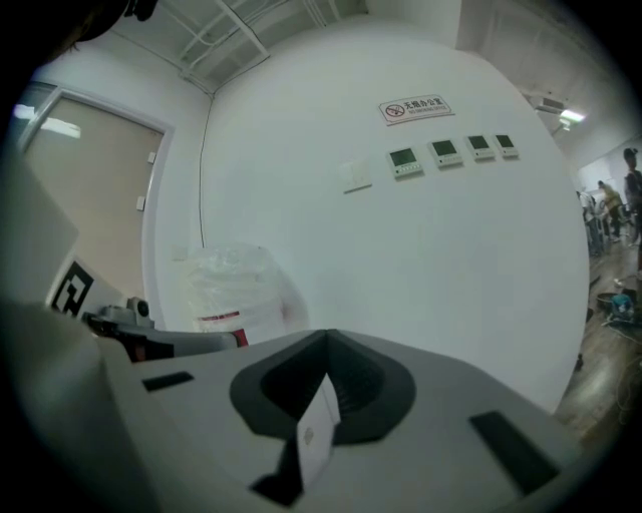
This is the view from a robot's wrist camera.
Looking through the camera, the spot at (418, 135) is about 307 mm away.
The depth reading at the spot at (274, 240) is 471 mm.
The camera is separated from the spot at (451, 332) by 286 mm.
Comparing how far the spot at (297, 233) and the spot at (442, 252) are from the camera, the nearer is the spot at (442, 252).
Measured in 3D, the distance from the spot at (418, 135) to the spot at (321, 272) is 470 mm.
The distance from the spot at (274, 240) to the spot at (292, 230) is 74 mm.
